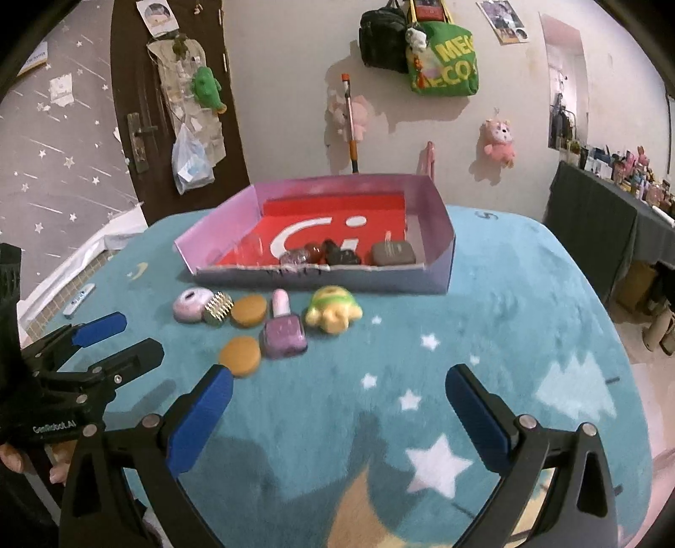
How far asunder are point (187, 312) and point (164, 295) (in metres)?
0.106

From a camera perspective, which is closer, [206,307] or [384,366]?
[384,366]

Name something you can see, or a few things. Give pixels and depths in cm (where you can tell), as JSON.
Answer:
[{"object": "glittery bottle", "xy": [295, 257], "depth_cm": 28.4}, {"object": "lilac case", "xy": [192, 304], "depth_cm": 24.8}, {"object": "dark door", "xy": [138, 77]}, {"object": "grey case", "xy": [392, 252], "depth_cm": 28.1}, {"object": "black bottle", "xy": [339, 255], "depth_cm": 28.5}, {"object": "teal star-patterned cloth", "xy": [506, 320], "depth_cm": 21.0}]

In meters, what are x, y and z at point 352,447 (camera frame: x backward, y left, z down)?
(-0.146, -0.010, 0.101)

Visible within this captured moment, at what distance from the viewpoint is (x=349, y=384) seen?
0.610 feet

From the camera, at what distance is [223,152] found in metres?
1.136

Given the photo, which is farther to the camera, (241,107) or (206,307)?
(241,107)

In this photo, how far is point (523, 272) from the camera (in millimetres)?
260

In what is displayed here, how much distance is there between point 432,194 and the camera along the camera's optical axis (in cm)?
33.6

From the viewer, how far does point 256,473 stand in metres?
0.135

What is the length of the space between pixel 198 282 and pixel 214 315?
95mm

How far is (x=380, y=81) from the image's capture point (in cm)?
93.5

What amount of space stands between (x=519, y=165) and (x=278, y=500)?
5.118 feet

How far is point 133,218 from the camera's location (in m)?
0.664

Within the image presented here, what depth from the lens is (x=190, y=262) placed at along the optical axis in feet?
0.980

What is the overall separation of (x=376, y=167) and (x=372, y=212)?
99.9cm

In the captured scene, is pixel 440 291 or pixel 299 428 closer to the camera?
pixel 299 428

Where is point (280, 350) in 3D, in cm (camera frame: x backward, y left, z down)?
(-20.5, 4.7, 4.7)
